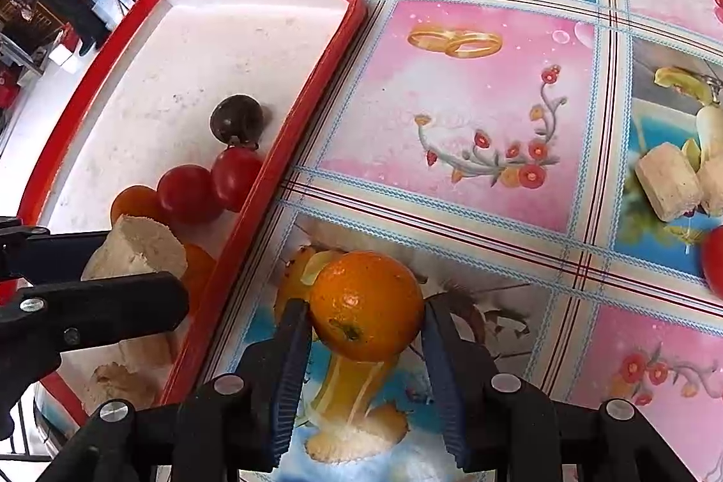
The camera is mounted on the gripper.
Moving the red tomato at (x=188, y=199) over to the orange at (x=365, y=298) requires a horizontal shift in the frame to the right.
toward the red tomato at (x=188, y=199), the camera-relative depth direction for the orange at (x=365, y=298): farther
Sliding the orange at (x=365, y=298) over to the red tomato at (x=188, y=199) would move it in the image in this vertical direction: up.
